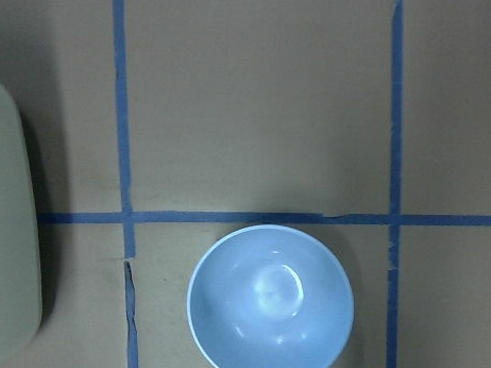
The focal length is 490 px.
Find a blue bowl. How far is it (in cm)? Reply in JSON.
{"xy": [269, 299], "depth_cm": 45.4}
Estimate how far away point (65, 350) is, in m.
0.468
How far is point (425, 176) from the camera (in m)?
0.443
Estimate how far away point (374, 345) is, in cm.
46.6
